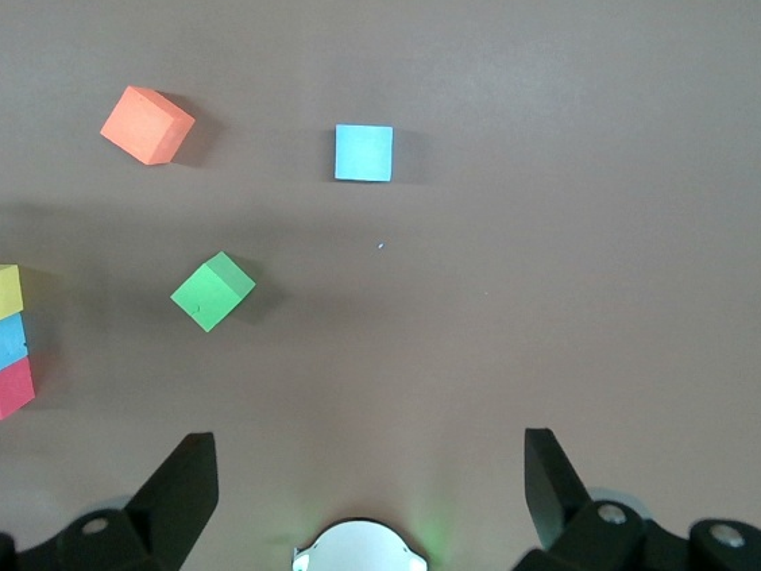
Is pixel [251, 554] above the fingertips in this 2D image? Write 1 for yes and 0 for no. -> 0
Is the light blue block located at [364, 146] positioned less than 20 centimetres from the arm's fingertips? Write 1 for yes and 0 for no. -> 0
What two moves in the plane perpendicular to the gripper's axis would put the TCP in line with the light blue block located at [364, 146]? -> left 2.9 centimetres and up 12.3 centimetres
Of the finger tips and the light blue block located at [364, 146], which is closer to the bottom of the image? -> the finger tips
